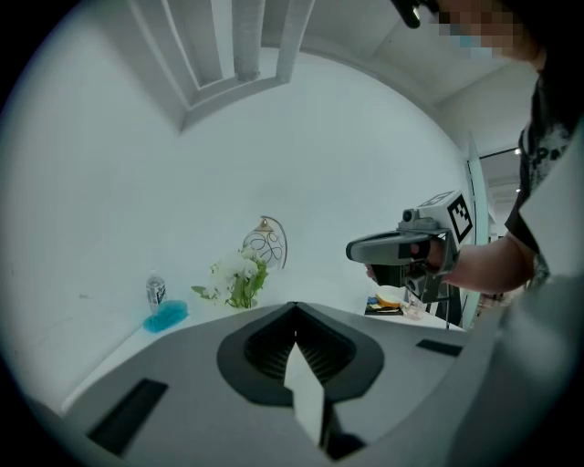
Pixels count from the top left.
Q: Compute the depth difference, the spot at pixel 169,214 minus the flowers at 234,278. Reply in plain English.
A: Around 27 centimetres deeper.
Q: In this picture, how far from the camera is the spot at pixel 352,156? Reply in plain English.
A: Roughly 64 centimetres.
Q: Compare the depth of the spot at pixel 281,109 and the spot at pixel 383,259. Which is farther? Reply in plain English.
A: It would be the spot at pixel 281,109.
Q: What's the camera's distance to the spot at pixel 410,192? Reply in plain English.
A: 73 centimetres from the camera.
Q: Is the spot at pixel 408,213 at a shallower depth than the spot at pixel 186,282? (yes/no)
A: yes
Q: Could you tell me how far apart the spot at pixel 383,259 and the flowers at 234,278 really are? Reply in plain English.
A: approx 22 centimetres
Q: What's the straight distance from the spot at pixel 169,214 over to the spot at pixel 281,109? Reply in plain English.
A: Somewhere around 74 centimetres.
Q: Work out how far the spot at pixel 410,192 is from the spot at pixel 186,282. Reply in plain English.
A: Roughly 136 centimetres in a straight line.
